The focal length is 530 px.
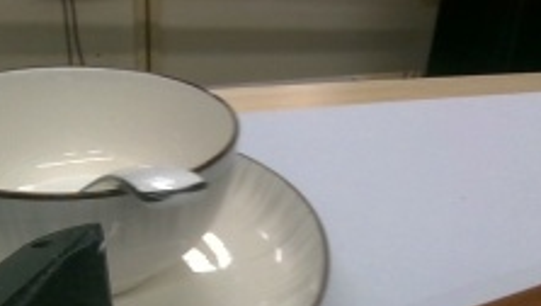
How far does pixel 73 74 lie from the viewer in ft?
0.776

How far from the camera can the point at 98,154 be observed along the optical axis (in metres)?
0.244

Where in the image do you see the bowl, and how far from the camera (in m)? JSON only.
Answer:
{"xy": [61, 161], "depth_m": 0.237}

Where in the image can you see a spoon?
(146, 180)

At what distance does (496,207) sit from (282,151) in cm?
13.9

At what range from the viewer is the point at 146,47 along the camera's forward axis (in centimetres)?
143.5

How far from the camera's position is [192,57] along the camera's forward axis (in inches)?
59.76

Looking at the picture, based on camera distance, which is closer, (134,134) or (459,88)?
(134,134)

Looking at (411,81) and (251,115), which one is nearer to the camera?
(251,115)

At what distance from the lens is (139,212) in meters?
0.160

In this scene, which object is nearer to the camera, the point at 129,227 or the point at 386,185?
the point at 129,227

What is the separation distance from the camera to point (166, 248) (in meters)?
0.177

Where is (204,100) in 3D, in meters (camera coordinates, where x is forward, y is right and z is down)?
(0.230, -0.027, -0.022)

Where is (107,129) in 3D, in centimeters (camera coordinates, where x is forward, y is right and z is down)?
(24.3, -7.2, -1.0)

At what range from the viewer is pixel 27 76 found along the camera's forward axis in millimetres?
227

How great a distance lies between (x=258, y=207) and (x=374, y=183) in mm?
104

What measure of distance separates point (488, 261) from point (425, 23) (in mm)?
1749

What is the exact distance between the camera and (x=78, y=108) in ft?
0.779

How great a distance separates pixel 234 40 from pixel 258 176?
1342mm
